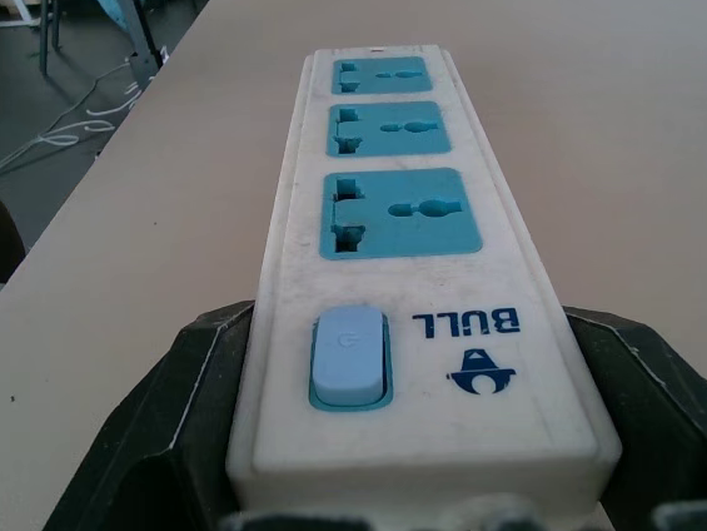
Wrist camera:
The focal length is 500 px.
Work out how far the spot at pixel (406, 382) is from the camera's viewpoint. I need it in millimetres. Answer in a sentence. Answer: From where the picture was taken, the spot at pixel (406, 382) is about 74 mm away.
How far are the power strip @ (403, 283) and the spot at pixel (255, 312) from each other? I need it in millimetres. Answer in a sentence. Answer: Measured in 3D, the distance from the power strip @ (403, 283) to the spot at pixel (255, 312) is 27 mm.
What's the as-the-crow-flies distance from the spot at pixel (354, 133) to the spot at pixel (456, 489)? I need it in millimetres. Answer in a sentence. Answer: The Euclidean distance from the spot at pixel (354, 133) to the spot at pixel (456, 489) measures 99 mm.
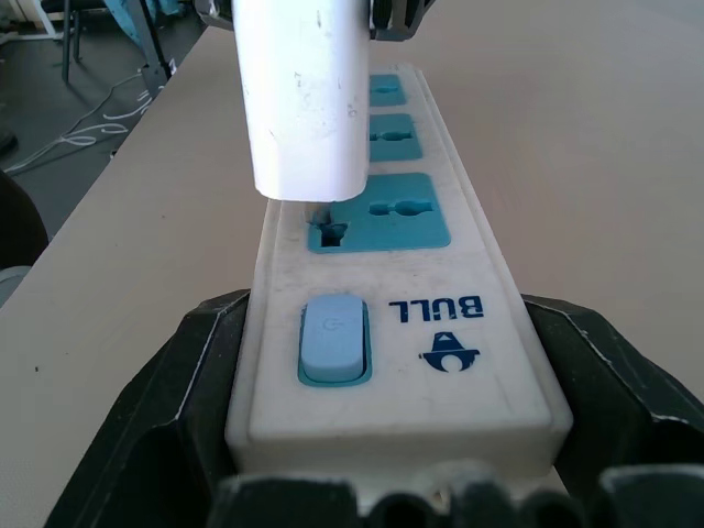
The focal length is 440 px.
Work out how far the pale blue rocker switch @ (331, 337) is from the camera's viewpoint. I need it in millimetres. Answer in a sentence. Answer: From where the picture was taken, the pale blue rocker switch @ (331, 337) is about 76 mm away.
How far are the pale blue rocker switch @ (331, 337) and the spot at pixel (29, 353) from each other? I need it in millimetres. Answer in a sentence. Answer: Measured in 3D, the distance from the pale blue rocker switch @ (331, 337) to the spot at pixel (29, 353) is 123 mm.
What's the as-the-crow-flies distance from the long white plastic power strip @ (378, 329) to the spot at pixel (271, 387)? I need it in millimetres. Answer in a sentence. Answer: The Euclidean distance from the long white plastic power strip @ (378, 329) to the spot at pixel (271, 387) measures 22 mm.
